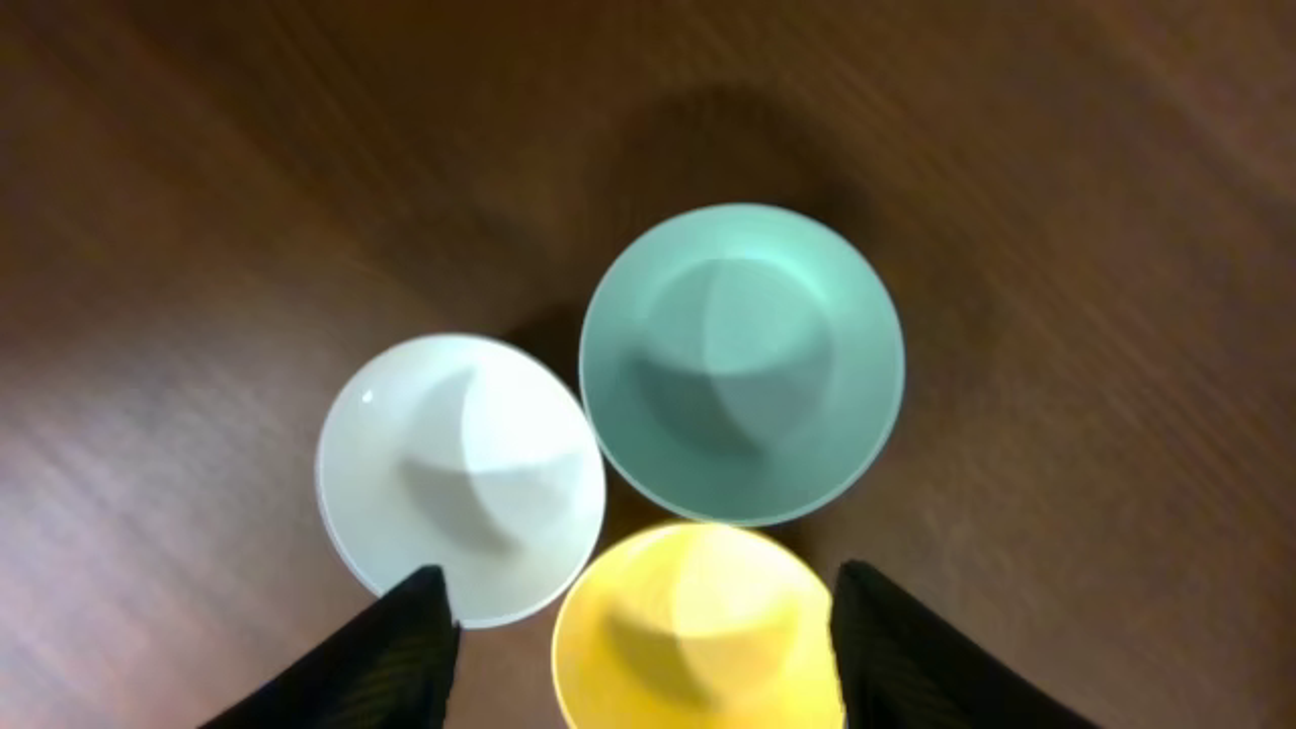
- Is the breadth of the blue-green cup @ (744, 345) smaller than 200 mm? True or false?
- True.
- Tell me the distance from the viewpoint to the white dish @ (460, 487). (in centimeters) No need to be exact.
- 31 cm.
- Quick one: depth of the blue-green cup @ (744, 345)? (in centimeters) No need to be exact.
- 29 cm.
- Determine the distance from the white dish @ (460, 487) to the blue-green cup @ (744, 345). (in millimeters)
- 148 mm.
